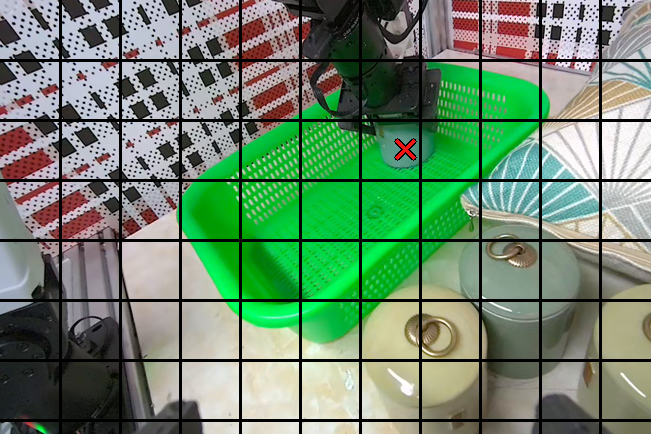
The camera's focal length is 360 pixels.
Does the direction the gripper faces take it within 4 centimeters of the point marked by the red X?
Nope.
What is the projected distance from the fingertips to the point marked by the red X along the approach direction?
41.0 centimeters.
